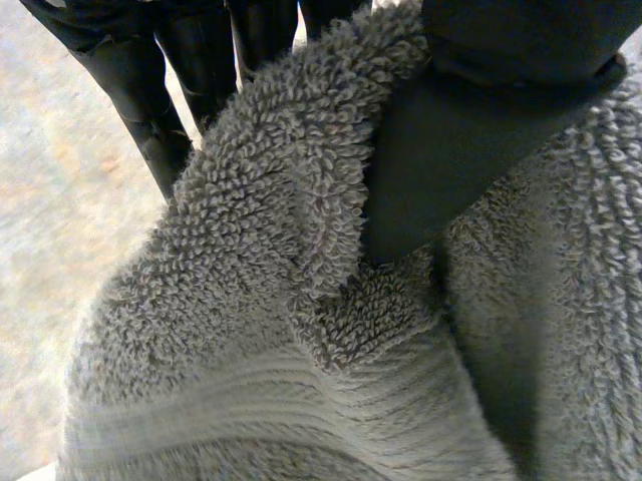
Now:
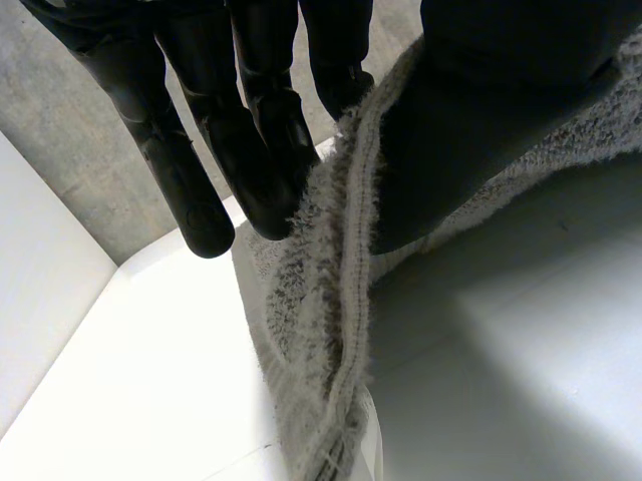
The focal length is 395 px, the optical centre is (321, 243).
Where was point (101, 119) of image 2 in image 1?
[24, 336]
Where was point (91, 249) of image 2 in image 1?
out of view
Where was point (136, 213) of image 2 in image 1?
[27, 437]
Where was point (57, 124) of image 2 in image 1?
out of view
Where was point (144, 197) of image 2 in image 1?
[44, 419]
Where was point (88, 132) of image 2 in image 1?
[5, 348]
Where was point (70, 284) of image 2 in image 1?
out of view
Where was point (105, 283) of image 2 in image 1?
out of view
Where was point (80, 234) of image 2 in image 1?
out of view
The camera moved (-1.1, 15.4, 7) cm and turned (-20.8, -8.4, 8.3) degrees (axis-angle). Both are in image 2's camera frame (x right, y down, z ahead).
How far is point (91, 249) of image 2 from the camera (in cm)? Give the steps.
Same point in image 1: out of view, so can't triangulate
Estimated depth ~ 60.7 cm
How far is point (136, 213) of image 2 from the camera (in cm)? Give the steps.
Same point in image 1: (27, 437)
Lens distortion: small
With the camera's turn undone = (27, 437) rotated by (20.8, 8.4, -8.3) degrees = (149, 300)
Parallax in y = 300 - 213 = 87 px
Pixels from centre = 300 - 243 = 57 px
Depth = (focal length * move down - pixels from centre * move ahead) / parallax = (395 * 15.4 - 57 * 7) / 87 = (6083 - 399) / 87 = 5684 / 87 = 65.3 cm
